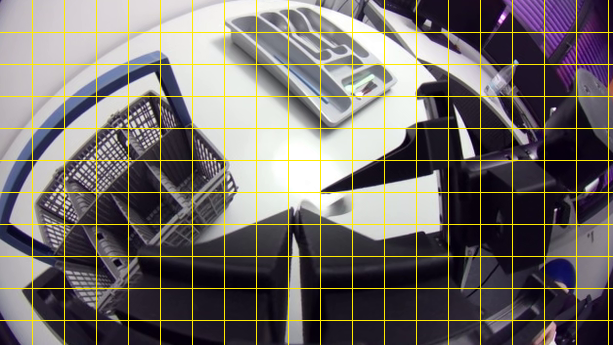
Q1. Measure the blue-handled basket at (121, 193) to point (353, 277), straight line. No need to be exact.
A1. 0.24 meters

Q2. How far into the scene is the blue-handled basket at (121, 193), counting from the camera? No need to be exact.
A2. 0.17 meters

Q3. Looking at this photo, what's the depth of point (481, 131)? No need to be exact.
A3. 1.62 meters

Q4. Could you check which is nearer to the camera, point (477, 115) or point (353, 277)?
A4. Point (353, 277)

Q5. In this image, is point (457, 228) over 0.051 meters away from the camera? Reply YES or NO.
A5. YES

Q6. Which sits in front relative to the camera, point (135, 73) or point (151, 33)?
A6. Point (135, 73)

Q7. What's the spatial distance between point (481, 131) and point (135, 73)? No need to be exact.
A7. 2.38 meters

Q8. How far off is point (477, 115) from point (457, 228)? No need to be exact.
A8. 2.14 meters

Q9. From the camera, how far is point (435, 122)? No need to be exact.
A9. 0.11 meters

